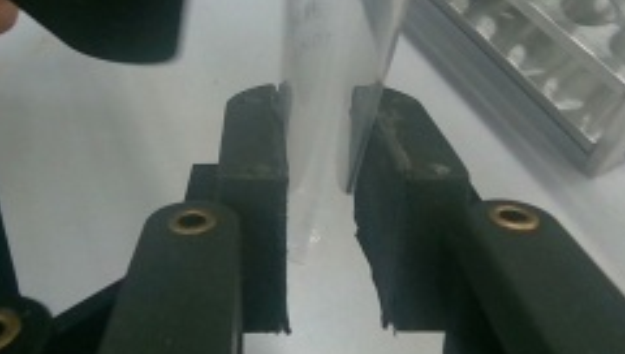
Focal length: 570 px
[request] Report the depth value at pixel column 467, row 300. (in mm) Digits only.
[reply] 76
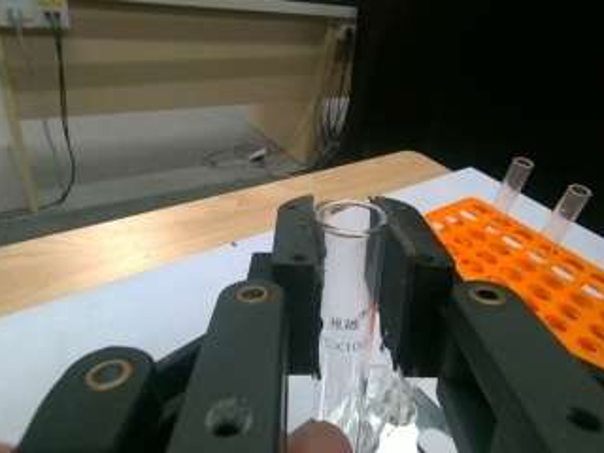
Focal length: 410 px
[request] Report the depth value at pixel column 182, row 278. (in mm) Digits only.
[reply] 319
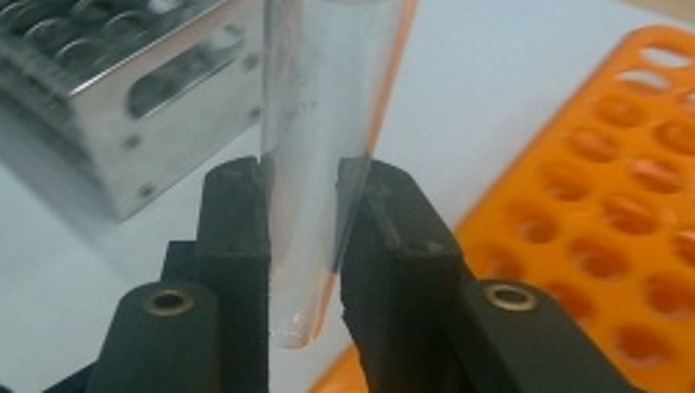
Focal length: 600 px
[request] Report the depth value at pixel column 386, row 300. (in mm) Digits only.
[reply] 80
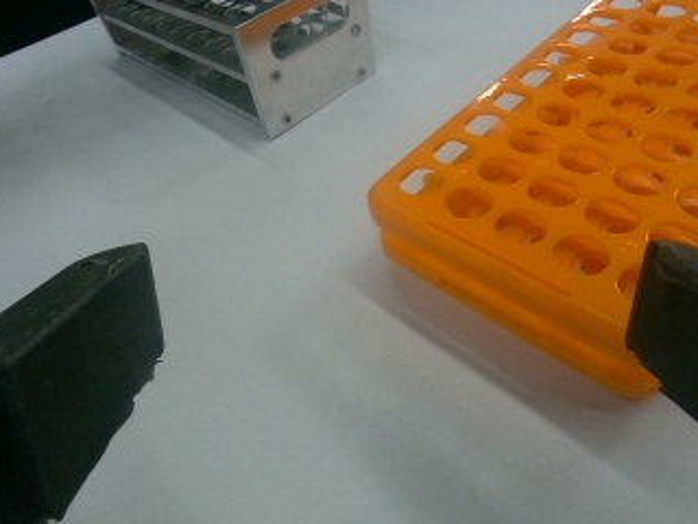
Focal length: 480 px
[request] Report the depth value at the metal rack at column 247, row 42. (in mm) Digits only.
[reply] 270
